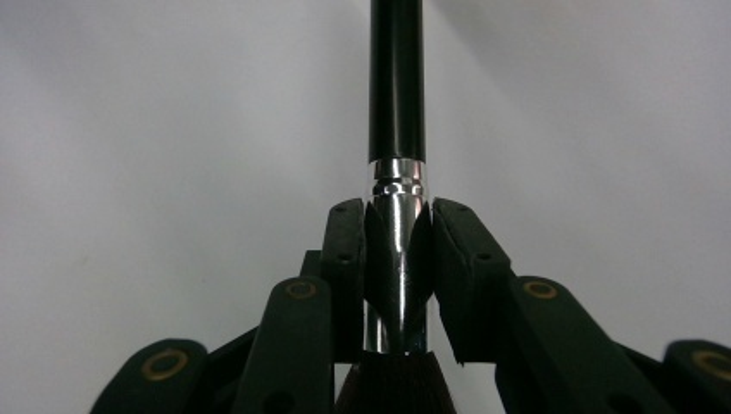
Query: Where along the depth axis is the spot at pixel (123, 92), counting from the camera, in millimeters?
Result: Maybe 168 mm.
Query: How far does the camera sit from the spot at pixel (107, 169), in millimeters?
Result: 165 mm from the camera.
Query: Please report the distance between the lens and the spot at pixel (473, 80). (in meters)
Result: Close to 0.172 m.
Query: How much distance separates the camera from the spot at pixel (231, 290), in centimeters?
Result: 16.2 cm from the camera.
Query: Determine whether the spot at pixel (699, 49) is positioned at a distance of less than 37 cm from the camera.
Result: yes
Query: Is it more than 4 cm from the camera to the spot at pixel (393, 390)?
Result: yes
